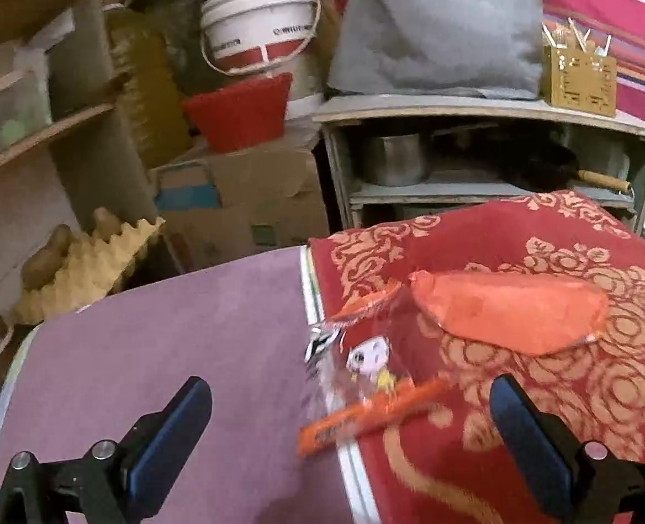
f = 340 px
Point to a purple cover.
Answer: 156,331
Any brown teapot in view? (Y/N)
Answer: N.
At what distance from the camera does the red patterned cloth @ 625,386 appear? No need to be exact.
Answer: 13cm.
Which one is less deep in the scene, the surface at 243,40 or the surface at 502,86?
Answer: The surface at 502,86.
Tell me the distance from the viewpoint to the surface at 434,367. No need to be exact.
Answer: 19cm.
